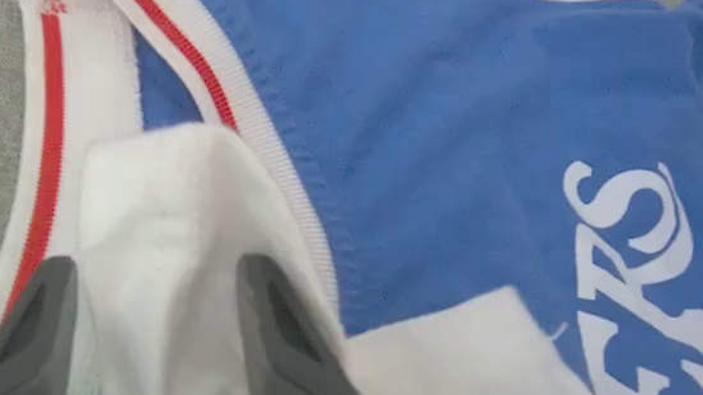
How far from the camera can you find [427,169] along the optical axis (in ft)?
0.568

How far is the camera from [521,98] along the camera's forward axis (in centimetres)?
20.4

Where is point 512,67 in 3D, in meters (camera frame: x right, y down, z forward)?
(0.047, -0.040, 0.209)

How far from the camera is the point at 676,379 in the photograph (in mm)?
180

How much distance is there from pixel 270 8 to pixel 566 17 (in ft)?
0.333

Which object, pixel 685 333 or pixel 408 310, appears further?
pixel 685 333

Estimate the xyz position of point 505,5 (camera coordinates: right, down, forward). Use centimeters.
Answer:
(4.9, -6.3, 22.3)

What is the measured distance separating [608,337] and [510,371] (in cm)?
4.6

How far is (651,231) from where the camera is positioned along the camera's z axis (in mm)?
201

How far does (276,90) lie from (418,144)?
0.041 m

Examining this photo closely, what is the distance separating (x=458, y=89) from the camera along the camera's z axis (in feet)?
0.635

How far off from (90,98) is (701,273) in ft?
0.570

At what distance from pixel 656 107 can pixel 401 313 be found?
121mm

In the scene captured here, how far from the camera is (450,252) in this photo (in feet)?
0.532

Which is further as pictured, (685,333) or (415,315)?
(685,333)

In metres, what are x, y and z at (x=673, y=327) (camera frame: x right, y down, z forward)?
(0.081, 0.034, 0.188)

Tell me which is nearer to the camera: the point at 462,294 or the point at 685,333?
the point at 462,294

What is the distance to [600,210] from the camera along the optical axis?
0.196 meters

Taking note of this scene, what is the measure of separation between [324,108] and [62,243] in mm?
79

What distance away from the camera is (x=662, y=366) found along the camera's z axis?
0.180 meters

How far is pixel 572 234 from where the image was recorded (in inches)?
7.38
